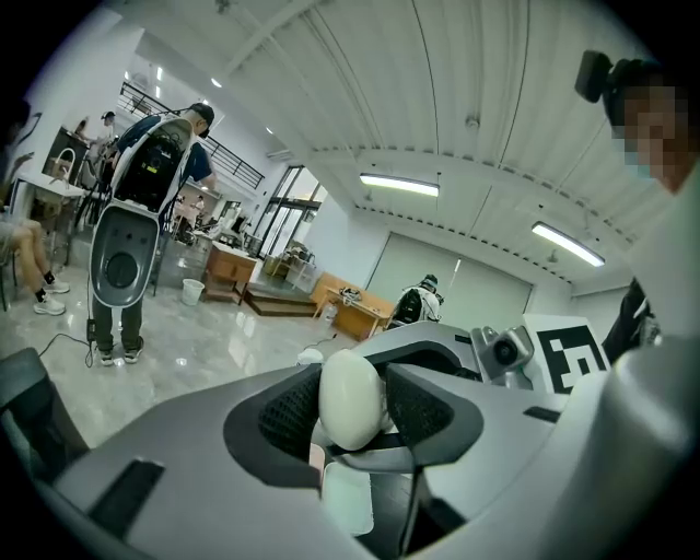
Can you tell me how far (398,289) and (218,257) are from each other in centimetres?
336.8

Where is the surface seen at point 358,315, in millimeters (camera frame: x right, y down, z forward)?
(99, 674, 3396)

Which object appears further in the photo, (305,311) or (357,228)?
(357,228)

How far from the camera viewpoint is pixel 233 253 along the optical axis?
6.347 feet

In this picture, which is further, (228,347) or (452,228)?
(452,228)

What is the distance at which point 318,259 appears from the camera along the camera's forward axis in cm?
435.0

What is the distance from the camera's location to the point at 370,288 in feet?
12.837

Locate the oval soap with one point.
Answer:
(353,397)

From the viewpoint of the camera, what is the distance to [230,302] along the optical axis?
216.6 centimetres

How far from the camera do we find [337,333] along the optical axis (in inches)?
123.77

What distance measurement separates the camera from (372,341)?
0.136 m

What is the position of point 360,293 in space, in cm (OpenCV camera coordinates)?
(14.5, 22.0, 344.6)

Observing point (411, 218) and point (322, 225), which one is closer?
point (411, 218)

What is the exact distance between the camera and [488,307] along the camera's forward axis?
9.315 feet

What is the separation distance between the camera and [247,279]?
7.266 ft

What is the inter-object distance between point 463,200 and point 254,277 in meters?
4.180

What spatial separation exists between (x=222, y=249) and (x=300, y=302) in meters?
1.876

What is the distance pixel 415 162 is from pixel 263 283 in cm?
339.0
